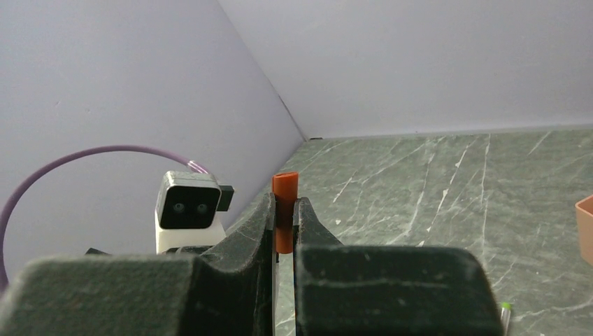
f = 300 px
If I'm looking through this camera, how far away is the surface at <495, 64>? Round it. -> 52 centimeters.
Does the surface at <100, 123> lie beyond 30 centimeters of the camera? (Y/N) -> Y.
Of the surface at <181, 213> and the surface at <541, 76>, which one is farther from the camera? -> The surface at <541, 76>.
